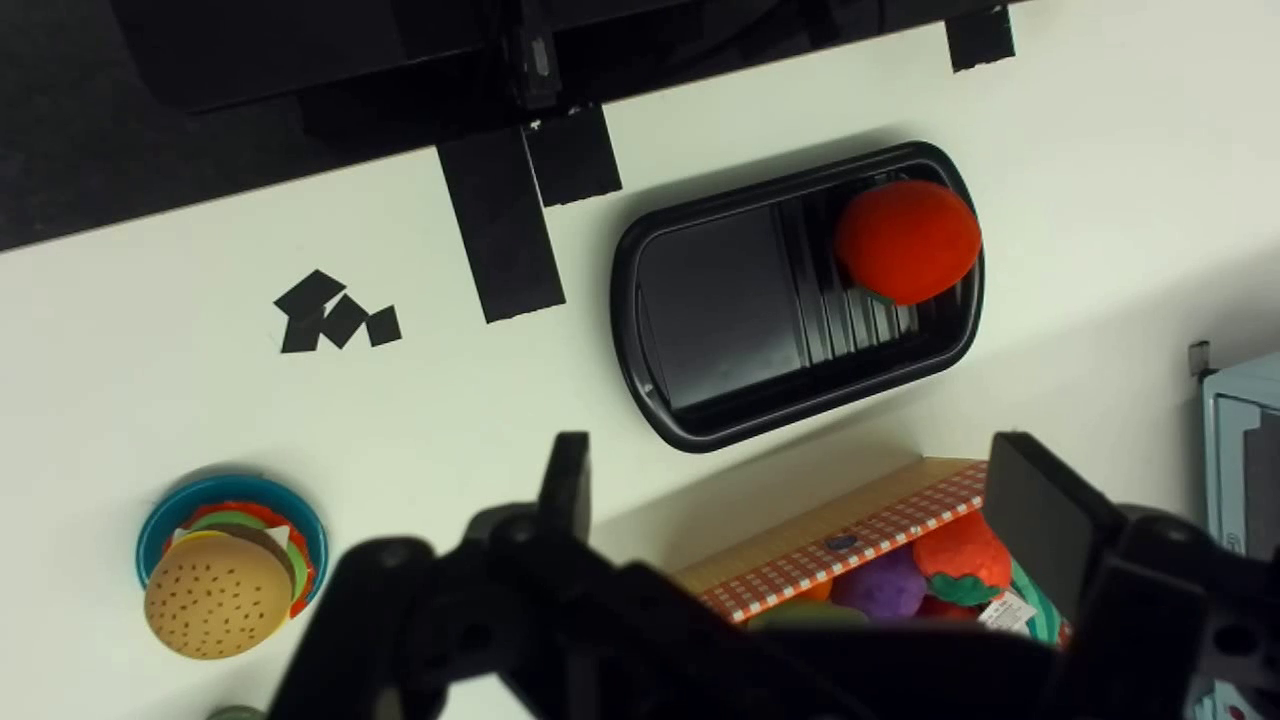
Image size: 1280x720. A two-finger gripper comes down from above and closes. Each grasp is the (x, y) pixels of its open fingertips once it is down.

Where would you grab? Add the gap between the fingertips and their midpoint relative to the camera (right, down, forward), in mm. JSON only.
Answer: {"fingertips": [[893, 315], [913, 168]], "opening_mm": 90, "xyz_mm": [162, -73, 456]}

